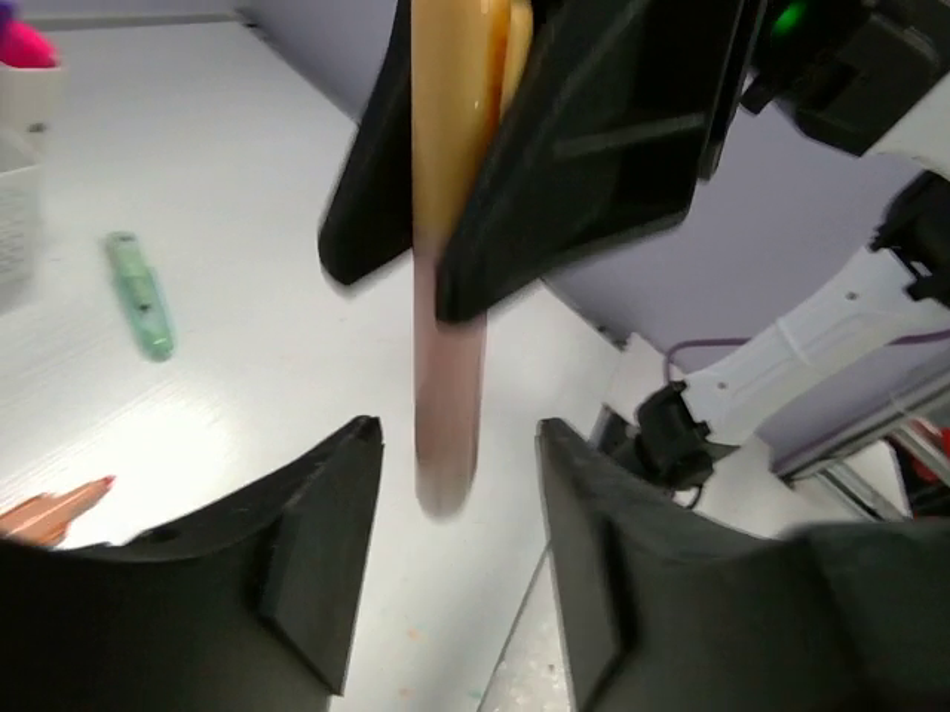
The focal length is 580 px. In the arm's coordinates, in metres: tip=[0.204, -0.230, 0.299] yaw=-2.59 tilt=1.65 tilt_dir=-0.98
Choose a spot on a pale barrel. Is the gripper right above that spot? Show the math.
Pale barrel: at (449, 393)
Where the gripper would land: (221, 701)
Offset right in the picture: about -0.011 m, ignoring height (the point only appears right of the landing spot because of the viewpoint)
Offset up in the picture: about -0.008 m, ignoring height (the point only appears above the landing spot because of the viewpoint)
Picture right, in the arm's axes = (cos(yaw), sin(yaw)) = (cos(-2.59), sin(-2.59)) = (-0.852, -0.524)
Picture up, in the arm's axes = (-sin(yaw), cos(yaw)) = (0.524, -0.852)
Move = offset right * picture right + offset up * picture up = -0.011 * (-0.852, -0.524) + (-0.008) * (0.524, -0.852) = (0.005, 0.013) m
Target = tip + move = (0.204, -0.230) + (0.005, 0.013) = (0.209, -0.217) m
Distance to move = sqrt(0.005^2 + 0.013^2) = 0.014 m
Lined up (within 0.02 m)? 0.014 < 0.02, so yes
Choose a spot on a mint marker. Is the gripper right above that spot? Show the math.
Mint marker: at (138, 294)
Where the gripper would land: (221, 701)
Offset right in the picture: about -0.143 m
Offset up in the picture: about 0.257 m
Picture right, in the arm's axes = (cos(yaw), sin(yaw)) = (cos(-2.59), sin(-2.59)) = (-0.852, -0.524)
Picture up, in the arm's axes = (-sin(yaw), cos(yaw)) = (0.524, -0.852)
Move = offset right * picture right + offset up * picture up = -0.143 * (-0.852, -0.524) + 0.257 * (0.524, -0.852) = (0.257, -0.144) m
Target = tip + move = (0.204, -0.230) + (0.257, -0.144) = (0.461, -0.374) m
Distance to move = sqrt(0.257^2 + (-0.144)^2) = 0.295 m
Lined up (within 0.02 m)? 0.295 >= 0.02, so no
